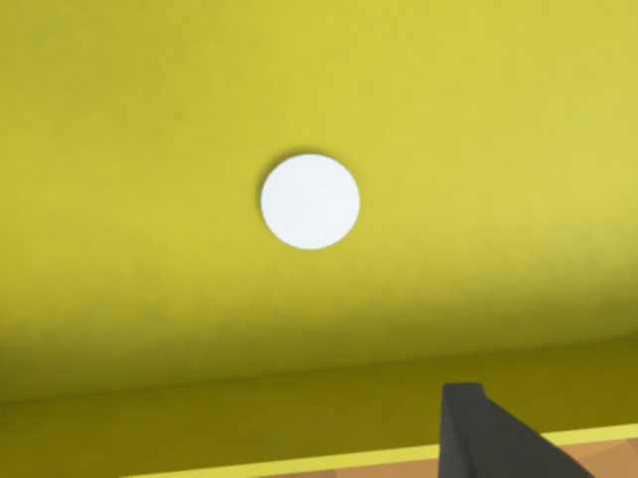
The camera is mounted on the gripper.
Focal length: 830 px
Give me the depth of point <479, 196>. Give it in cm. Tell me briefly.
Answer:
Around 17.0 cm.
Give me the depth of point <592, 363>. Give it in cm. Tell me briefly.
Answer:
Around 17.2 cm.
Give me the depth of point <256, 181>. Give it in cm. Tell me briefly.
Answer:
Around 16.8 cm.
